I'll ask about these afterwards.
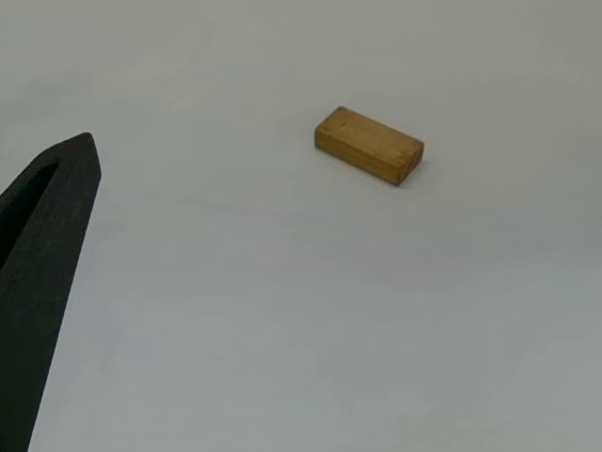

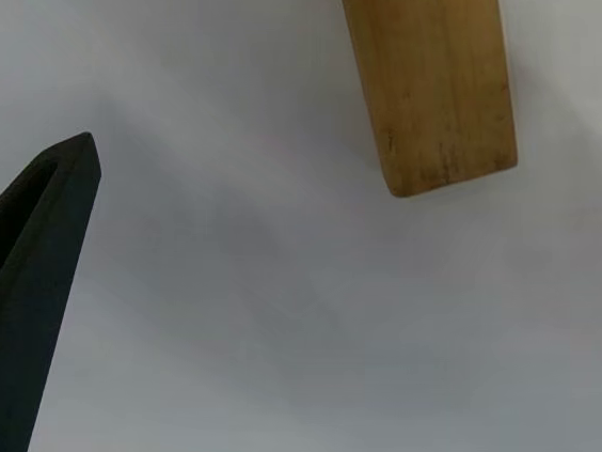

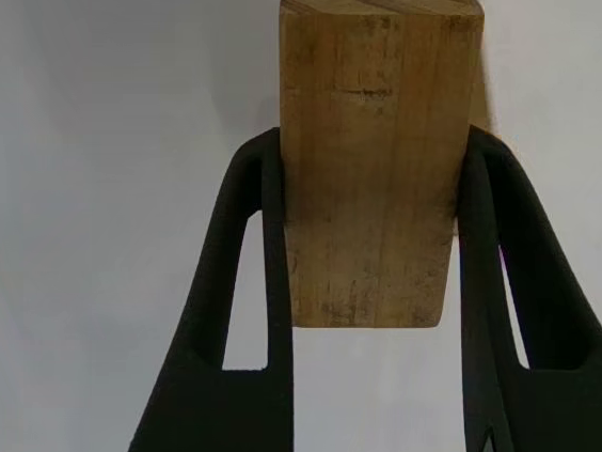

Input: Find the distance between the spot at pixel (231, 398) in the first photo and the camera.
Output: 307 mm.
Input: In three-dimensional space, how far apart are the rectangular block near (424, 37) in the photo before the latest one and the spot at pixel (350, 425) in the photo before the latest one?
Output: Around 154 mm.
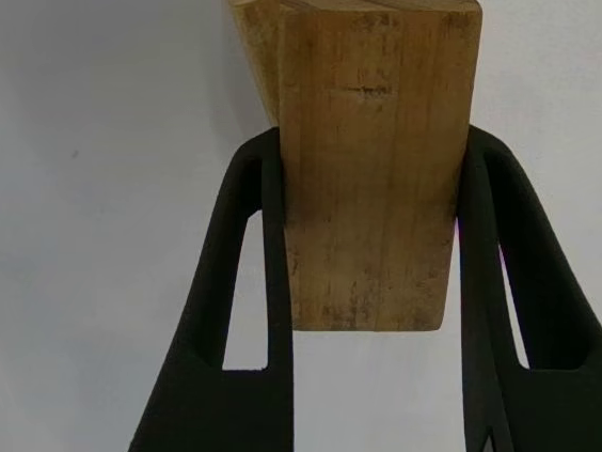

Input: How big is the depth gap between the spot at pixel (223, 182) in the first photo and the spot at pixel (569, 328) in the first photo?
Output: Around 66 mm, I think.
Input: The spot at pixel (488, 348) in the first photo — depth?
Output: The spot at pixel (488, 348) in the first photo sits about 324 mm away.
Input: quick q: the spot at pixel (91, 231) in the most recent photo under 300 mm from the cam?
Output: Yes.
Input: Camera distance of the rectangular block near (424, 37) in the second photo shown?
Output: Maybe 165 mm.
